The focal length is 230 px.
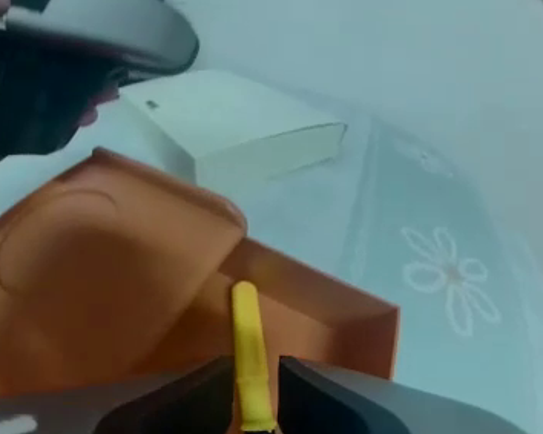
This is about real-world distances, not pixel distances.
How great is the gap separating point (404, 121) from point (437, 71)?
0.18 metres

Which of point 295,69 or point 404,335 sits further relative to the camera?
point 295,69

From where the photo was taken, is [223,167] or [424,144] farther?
[424,144]

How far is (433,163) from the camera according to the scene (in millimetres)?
488

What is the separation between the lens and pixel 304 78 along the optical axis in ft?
2.23

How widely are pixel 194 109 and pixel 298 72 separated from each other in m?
0.53

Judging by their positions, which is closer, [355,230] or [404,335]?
[404,335]

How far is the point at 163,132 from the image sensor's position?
24.0 centimetres

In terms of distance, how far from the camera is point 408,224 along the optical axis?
0.29 m

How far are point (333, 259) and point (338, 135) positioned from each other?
21.2cm

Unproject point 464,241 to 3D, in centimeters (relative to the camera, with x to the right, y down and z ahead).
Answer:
(28.7, 2.8, 29.0)

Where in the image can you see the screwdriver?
[247,359]

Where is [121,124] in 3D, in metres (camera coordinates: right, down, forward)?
(-0.249, -0.162, 0.343)

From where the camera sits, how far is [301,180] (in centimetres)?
31.5

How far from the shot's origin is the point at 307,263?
0.21 meters

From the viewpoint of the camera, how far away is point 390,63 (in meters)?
0.58

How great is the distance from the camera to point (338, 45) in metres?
0.59

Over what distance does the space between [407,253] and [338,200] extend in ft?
0.35
